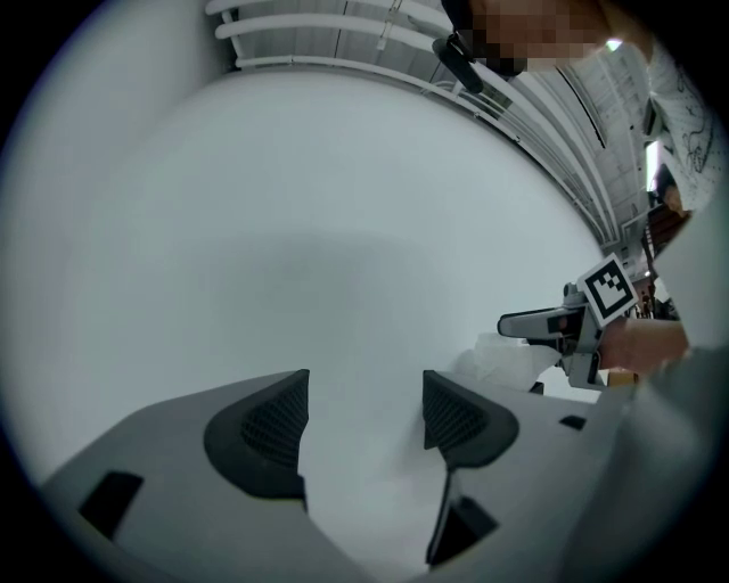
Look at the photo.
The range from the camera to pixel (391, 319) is two hundred forty-one millimetres.
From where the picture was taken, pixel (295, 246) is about two hundred thirty-eight millimetres away.
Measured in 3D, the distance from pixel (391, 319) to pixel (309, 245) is one hundred sixty-two millimetres.
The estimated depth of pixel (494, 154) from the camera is six hundred millimetres.
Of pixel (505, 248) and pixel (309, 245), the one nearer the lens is pixel (309, 245).
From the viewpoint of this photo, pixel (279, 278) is two hundred twenty millimetres away.
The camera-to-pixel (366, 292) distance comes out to two hundred forty-three millimetres.
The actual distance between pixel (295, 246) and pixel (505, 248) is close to four hundred seventy-five millimetres.
